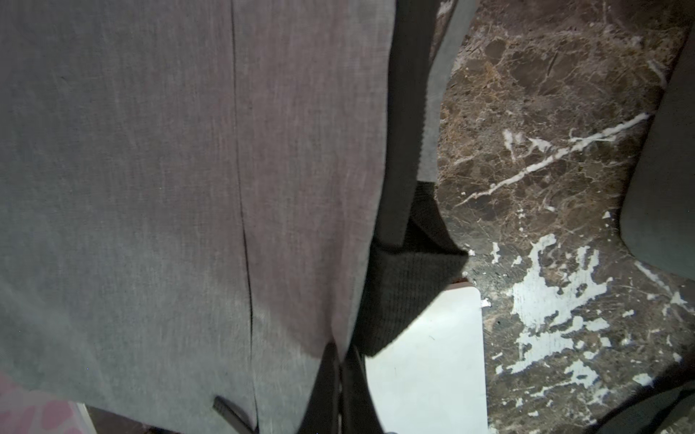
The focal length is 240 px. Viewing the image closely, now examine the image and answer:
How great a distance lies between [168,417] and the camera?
0.583 ft

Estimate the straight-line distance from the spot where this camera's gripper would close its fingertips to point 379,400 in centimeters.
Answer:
19.5

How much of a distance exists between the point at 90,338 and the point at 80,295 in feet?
0.098

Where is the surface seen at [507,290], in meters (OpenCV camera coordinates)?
(0.164, 0.068, 0.238)

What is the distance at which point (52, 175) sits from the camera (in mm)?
140

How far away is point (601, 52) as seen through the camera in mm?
198

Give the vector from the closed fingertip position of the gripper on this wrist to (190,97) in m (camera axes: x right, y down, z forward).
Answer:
(-0.075, -0.106, 0.027)

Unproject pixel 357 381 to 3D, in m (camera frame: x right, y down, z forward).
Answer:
(0.005, 0.046, 0.072)

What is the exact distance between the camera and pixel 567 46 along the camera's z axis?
0.197 m

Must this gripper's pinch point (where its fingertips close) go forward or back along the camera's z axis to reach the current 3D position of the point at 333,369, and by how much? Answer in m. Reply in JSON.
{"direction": "back", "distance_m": 0.018}

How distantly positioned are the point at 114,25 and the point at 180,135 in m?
0.057

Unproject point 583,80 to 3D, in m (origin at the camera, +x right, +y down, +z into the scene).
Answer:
(0.203, -0.106, 0.202)

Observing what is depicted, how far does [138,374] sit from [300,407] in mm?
113

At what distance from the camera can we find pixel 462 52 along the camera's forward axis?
19.6 cm

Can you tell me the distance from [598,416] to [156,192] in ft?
1.527

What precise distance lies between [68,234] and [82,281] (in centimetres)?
2.8

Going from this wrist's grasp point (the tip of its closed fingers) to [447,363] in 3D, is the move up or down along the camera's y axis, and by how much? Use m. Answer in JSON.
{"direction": "down", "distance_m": 0.084}

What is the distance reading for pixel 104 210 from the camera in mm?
141

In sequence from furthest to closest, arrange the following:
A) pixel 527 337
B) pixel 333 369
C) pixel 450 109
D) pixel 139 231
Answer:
pixel 527 337, pixel 450 109, pixel 139 231, pixel 333 369

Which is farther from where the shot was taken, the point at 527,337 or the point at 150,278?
the point at 527,337

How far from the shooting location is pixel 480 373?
24.0cm

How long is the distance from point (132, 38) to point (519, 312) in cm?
35.4

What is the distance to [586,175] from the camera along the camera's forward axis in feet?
0.712

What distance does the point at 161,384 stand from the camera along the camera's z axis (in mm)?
166

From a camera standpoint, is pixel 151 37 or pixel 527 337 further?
pixel 527 337

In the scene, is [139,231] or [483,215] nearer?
[139,231]

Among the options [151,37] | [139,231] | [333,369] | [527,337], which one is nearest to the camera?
[333,369]
